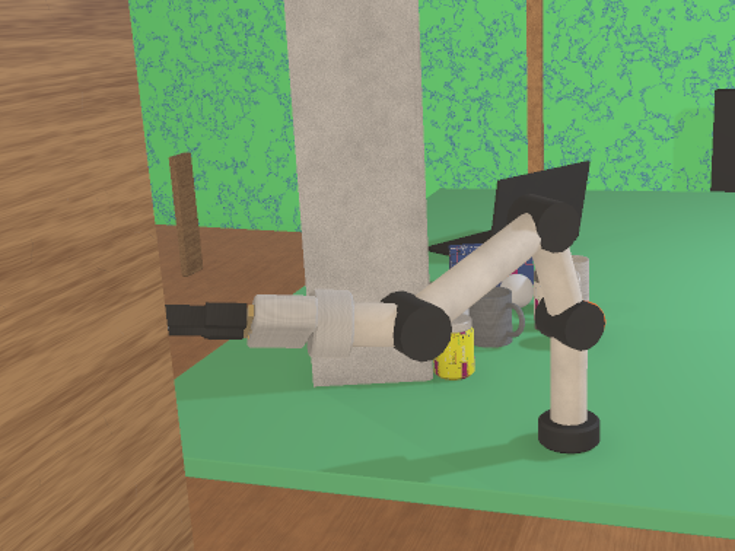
dist the jar at [457, 352] to the ball at [519, 289]? -> approximately 0.37 m
What's the as-the-crow-flies distance from point [156, 338] to point [400, 368]? -> approximately 1.10 m
How far into the scene is the ball at [519, 289], counting from the camera? -> approximately 1.84 m
what depth is point [400, 368] at -> approximately 1.54 m
Which is further off, point [382, 2] or point [267, 354]? -> point [267, 354]
Find out if the jar at [457, 352] is farther than 1.2 m from the camera
Answer yes or no. -> yes
Give me the depth of point [416, 182]. -> approximately 1.46 m
